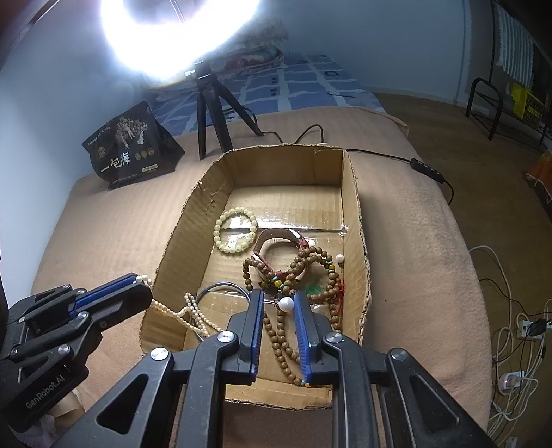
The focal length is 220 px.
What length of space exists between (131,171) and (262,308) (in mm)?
471

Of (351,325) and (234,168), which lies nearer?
(351,325)

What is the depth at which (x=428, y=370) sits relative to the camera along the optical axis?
132 millimetres

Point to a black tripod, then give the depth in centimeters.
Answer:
(210, 110), 29.6 centimeters

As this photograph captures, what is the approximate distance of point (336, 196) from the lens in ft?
0.891

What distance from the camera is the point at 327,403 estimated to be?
98 millimetres

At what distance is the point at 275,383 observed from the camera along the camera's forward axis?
15.2 centimetres

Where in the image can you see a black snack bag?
(133, 145)

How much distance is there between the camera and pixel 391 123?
0.394 metres

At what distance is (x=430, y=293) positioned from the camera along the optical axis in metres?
0.179

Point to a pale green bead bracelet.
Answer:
(235, 234)

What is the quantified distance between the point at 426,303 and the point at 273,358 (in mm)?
166

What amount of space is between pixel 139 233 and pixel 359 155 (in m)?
0.389

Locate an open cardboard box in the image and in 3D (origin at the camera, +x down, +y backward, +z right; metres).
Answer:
[355,205], at (-0.018, -0.194, 0.074)

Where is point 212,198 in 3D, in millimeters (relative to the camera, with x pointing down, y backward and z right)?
(-33, -271, -82)

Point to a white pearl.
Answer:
(286,304)

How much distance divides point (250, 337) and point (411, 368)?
0.210ft

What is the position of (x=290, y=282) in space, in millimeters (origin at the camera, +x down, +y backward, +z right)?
(52, -187, 13)

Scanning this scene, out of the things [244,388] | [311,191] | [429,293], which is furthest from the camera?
[311,191]

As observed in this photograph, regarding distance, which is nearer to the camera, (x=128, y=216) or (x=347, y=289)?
(x=347, y=289)

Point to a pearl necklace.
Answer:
[178, 313]

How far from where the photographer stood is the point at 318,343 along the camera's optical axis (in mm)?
75

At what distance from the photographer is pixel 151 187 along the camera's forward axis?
0.390 metres
